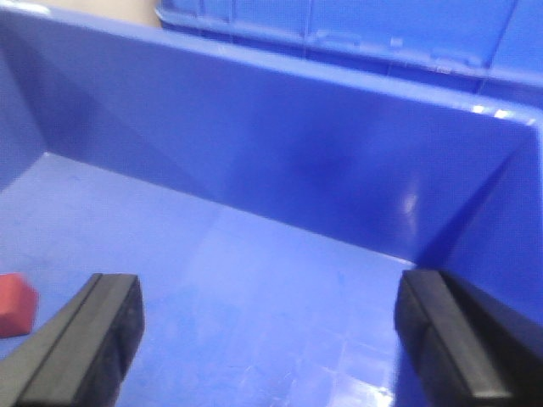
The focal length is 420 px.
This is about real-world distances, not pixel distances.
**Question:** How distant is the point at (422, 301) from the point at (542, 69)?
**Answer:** 30.1 centimeters

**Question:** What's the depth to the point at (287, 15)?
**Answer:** 35.2 centimeters

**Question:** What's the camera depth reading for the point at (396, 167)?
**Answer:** 33.4 centimeters

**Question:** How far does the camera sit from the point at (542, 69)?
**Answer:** 31.6 centimeters

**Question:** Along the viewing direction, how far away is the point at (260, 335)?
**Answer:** 35.0 centimeters

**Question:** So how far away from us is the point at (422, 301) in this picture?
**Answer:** 9.6 centimeters

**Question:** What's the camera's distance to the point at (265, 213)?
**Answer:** 42.6 centimeters

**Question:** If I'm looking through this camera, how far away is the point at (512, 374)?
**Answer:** 7.4 centimeters

